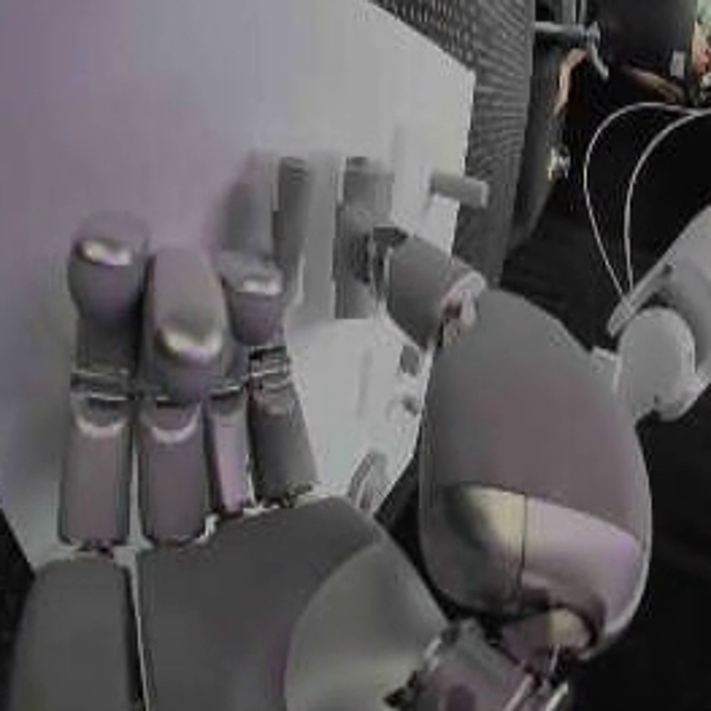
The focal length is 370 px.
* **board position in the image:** (90, 50)
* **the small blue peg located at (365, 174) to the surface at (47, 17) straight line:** small blue peg not visible
